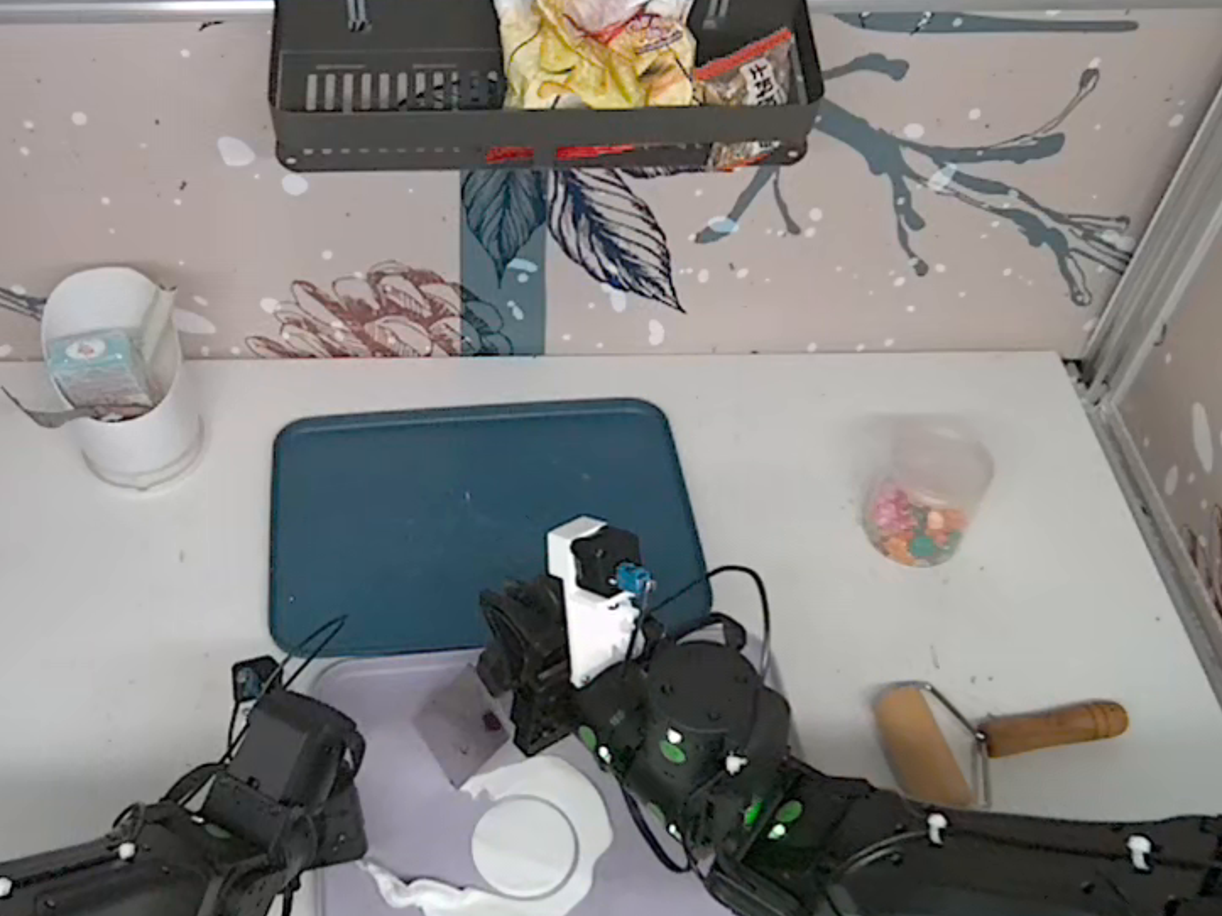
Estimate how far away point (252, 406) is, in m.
1.195
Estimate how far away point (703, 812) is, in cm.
65.3
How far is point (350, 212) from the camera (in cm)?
114.9
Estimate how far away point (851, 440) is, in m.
1.183
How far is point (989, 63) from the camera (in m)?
1.053
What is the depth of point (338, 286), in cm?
120.7
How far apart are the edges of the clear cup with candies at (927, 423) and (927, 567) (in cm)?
12.9
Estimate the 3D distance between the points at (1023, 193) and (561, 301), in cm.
44.1
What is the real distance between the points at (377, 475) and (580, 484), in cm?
18.9
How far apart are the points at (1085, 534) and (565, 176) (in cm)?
56.6
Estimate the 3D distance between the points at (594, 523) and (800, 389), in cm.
60.0
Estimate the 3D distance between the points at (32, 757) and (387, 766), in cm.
28.4
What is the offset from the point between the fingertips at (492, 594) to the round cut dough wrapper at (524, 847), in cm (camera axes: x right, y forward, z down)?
2.7, 11.2, 19.9
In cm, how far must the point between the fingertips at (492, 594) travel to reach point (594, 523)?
12.4
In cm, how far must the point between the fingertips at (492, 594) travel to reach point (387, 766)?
23.1
